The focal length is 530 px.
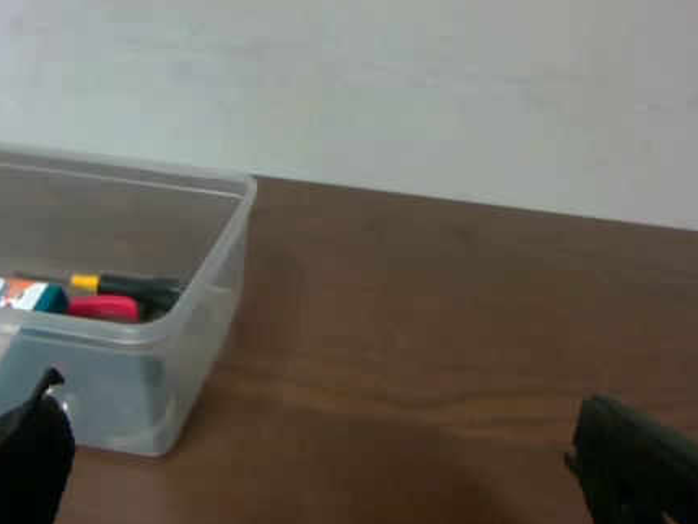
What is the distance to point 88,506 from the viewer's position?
0.832ft

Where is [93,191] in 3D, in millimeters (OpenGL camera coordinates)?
(-191, 53, -382)

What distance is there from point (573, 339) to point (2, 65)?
2.189ft

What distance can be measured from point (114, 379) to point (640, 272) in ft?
1.58

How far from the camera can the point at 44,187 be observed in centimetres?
38.4

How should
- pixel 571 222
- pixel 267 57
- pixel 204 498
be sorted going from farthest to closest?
1. pixel 571 222
2. pixel 267 57
3. pixel 204 498

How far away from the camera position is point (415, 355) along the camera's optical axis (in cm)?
38.1

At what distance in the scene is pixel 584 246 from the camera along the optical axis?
0.56m

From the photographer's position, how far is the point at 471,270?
48.8cm

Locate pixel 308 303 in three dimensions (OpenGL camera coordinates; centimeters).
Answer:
(-3.3, -3.3, -41.8)

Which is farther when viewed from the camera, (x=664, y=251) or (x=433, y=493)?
(x=664, y=251)

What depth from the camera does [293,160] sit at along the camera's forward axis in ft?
2.02

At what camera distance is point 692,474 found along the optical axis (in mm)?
73

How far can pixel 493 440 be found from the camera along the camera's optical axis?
32.3cm

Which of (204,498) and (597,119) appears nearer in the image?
(204,498)

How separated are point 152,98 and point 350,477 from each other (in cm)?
48.6

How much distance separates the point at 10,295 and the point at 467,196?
18.78 inches

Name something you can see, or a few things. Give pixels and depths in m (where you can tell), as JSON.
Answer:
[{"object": "screwdriver", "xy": [127, 285], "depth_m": 0.371}, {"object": "container", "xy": [209, 332]}]
